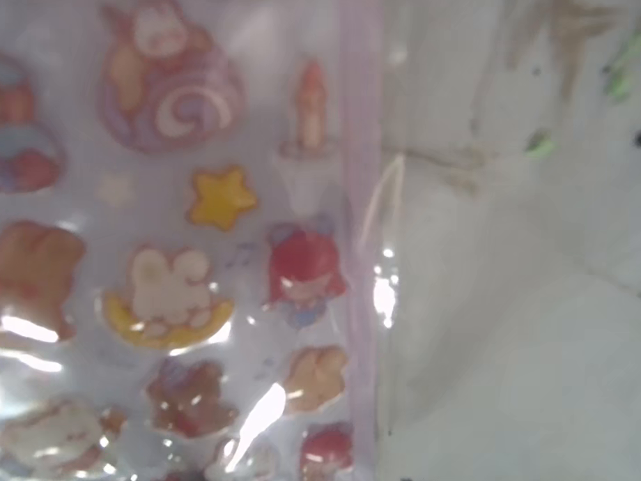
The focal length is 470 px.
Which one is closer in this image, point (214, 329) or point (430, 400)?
point (214, 329)

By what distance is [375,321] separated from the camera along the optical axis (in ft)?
0.263

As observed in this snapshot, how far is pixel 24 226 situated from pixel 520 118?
6.7cm

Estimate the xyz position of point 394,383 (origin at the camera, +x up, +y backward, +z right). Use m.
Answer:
(-0.026, -0.092, 0.014)

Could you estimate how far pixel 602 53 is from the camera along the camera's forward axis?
0.216ft

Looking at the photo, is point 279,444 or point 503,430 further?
point 503,430

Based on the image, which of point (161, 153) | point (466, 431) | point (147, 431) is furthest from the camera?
point (466, 431)

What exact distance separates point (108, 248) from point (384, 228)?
38mm

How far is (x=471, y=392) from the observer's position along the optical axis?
0.103 meters

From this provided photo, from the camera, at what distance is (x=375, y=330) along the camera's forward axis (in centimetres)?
8.2

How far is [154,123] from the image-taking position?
0.053 meters

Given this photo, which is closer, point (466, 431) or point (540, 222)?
point (540, 222)

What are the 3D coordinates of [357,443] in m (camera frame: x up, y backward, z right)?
(-0.040, -0.098, 0.008)

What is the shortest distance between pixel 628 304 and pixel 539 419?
0.035m

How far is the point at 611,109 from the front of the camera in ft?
0.235

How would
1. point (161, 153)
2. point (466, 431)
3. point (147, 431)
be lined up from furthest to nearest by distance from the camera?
point (466, 431) → point (147, 431) → point (161, 153)

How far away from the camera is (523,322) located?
0.095 m

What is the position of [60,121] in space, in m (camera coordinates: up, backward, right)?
(0.012, -0.050, -0.028)

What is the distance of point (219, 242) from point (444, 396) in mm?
63

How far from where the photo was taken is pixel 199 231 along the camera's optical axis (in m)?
0.062

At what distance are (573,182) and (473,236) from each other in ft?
0.060

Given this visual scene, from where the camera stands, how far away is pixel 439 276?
80mm

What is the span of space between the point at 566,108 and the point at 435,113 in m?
0.021
